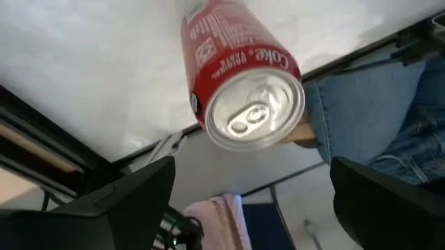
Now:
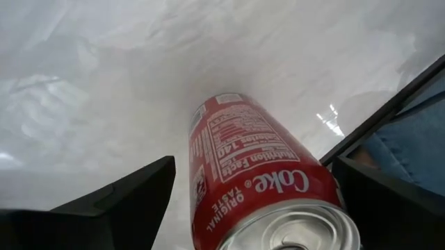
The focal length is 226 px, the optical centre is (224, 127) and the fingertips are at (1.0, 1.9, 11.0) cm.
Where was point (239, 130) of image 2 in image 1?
[243, 21]
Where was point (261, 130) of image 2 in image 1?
[257, 26]
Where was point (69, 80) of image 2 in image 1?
out of view
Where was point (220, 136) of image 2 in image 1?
[227, 21]
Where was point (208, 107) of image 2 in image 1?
[212, 1]
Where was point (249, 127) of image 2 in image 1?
[250, 21]
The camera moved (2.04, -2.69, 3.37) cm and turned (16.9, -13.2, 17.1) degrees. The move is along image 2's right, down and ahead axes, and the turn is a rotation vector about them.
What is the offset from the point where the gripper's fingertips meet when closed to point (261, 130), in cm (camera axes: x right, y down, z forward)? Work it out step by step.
Match in image 1: (257, 26)
Lens distortion: small
With the camera's turn undone = (257, 26) rotated by (-16.9, 13.2, -17.1) degrees = (286, 83)
Parallax in y = 83 - 130 = -47 px
Pixels from centre = 83 - 127 = -44 px
Depth = (focal length * move down - pixels from centre * move ahead) / parallax = (226 * (-2.69) - (-44) * 3.37) / (-47) = (-607.94 - (-148.28)) / (-47) = -459.66 / (-47) = 9.8 cm
Right of the camera = (x - centre x) * depth / focal length = (261 - 224) * 9.8 / 226 = 1.6 cm
Down from the camera = (y - centre y) * depth / focal length = (130 - 127) * 9.8 / 226 = 0.1 cm
Offset = (right, down, depth) - fingertips = (1.6, 0.1, 9.8) - (1.0, 1.9, 11.0) = (0.6, -1.8, -1.2) cm
If I closed now, would that point be between the fingertips? no
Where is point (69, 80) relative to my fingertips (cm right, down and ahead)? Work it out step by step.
Match in image 1: out of view, so can't triangulate
Estimated depth: about 15.1 cm
Right of the camera = (x - centre x) * depth / focal length = (69 - 224) * 15.1 / 226 = -10.4 cm
Down from the camera = (y - centre y) * depth / focal length = (80 - 127) * 15.1 / 226 = -3.1 cm
Offset = (right, down, depth) - fingertips = (-10.4, -3.1, 15.1) - (1.0, 1.9, 11.0) = (-11.4, -5.0, 4.1) cm
If I closed now, would that point be between the fingertips? no
